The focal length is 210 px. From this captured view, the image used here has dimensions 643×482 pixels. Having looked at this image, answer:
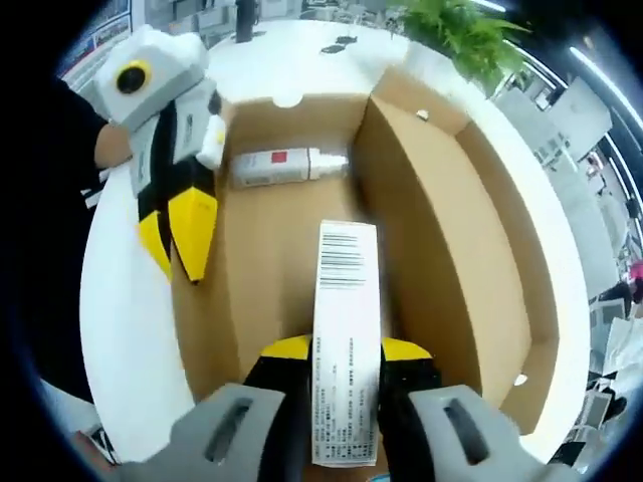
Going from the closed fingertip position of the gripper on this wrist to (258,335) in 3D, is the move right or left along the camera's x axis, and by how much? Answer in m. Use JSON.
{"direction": "left", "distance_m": 0.077}

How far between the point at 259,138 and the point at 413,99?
0.165 metres

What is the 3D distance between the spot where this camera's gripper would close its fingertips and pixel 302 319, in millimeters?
61

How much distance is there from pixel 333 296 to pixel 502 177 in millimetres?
248

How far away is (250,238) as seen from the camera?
0.627ft

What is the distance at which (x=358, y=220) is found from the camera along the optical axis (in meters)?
0.216

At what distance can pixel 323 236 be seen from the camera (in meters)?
0.105

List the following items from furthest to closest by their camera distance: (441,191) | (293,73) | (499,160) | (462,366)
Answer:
1. (293,73)
2. (499,160)
3. (441,191)
4. (462,366)

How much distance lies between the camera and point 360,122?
191mm

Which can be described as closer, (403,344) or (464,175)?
(403,344)

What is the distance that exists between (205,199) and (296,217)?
0.110 m

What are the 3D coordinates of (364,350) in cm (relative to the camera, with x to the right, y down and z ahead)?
(1.3, 4.6, 8.5)

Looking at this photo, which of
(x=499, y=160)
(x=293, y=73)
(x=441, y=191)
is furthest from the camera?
(x=293, y=73)

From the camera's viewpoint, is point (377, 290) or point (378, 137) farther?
point (378, 137)

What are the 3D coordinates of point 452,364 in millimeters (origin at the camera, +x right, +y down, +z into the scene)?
(81, 83, 115)

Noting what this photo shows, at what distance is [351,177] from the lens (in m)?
0.233

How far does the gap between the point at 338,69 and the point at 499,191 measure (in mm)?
436

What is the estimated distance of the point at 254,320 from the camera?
16.6 cm

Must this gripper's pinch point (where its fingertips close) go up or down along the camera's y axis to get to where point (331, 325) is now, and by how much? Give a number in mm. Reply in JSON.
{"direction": "up", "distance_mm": 20}

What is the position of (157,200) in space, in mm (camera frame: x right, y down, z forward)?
(-105, -27, 90)

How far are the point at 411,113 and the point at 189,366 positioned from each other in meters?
0.282

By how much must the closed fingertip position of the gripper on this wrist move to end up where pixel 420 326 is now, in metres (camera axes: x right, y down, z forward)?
(0.057, 0.010, 0.025)

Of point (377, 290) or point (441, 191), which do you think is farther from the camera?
point (441, 191)

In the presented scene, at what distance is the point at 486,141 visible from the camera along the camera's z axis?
0.197m

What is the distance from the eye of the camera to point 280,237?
19.7 centimetres

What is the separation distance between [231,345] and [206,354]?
4.8 cm

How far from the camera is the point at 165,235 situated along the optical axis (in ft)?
0.300
